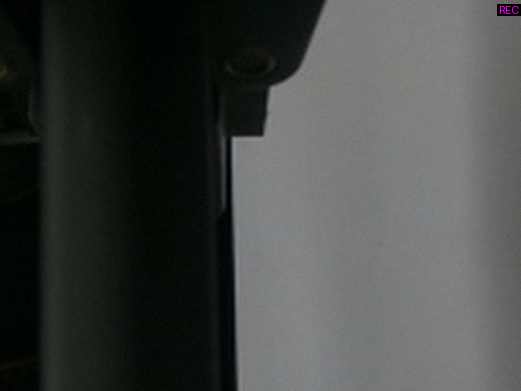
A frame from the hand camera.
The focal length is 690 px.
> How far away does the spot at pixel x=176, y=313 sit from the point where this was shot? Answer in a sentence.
I'd say 4.9 centimetres.
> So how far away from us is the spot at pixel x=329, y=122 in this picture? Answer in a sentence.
I'd say 27.2 centimetres.
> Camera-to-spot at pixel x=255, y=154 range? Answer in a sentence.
I'd estimate 32.8 centimetres.
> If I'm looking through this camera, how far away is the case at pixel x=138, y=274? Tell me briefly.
Close to 4.9 centimetres.
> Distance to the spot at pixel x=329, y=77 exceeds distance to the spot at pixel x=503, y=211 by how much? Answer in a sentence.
The spot at pixel x=329, y=77 is 6.6 centimetres farther back.
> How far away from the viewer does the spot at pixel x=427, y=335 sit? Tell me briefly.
23.7 centimetres from the camera.
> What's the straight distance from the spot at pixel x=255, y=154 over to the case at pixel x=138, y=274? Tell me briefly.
About 28.0 centimetres.
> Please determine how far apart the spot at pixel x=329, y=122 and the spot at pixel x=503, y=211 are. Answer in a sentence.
I get 8.8 centimetres.
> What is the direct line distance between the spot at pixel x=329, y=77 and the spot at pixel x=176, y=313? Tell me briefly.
About 22.6 centimetres.
